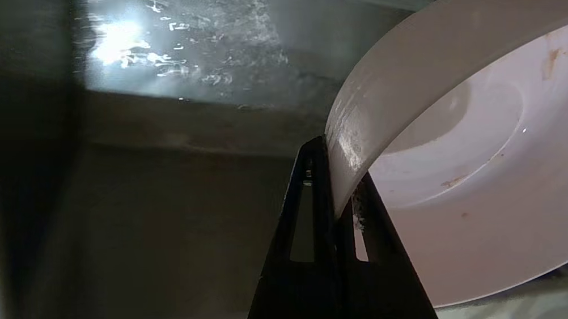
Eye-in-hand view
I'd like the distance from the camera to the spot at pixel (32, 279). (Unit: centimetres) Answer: It's 21.6 centimetres away.
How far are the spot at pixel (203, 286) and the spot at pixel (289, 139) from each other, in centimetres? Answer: 21.5 centimetres
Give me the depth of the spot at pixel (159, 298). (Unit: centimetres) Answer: It's about 24.9 centimetres away.
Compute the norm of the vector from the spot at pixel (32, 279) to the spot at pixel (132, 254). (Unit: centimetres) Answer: Around 6.9 centimetres.
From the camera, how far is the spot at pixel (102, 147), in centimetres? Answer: The depth is 36.0 centimetres.
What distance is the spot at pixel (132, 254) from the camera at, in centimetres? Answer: That's 27.5 centimetres.
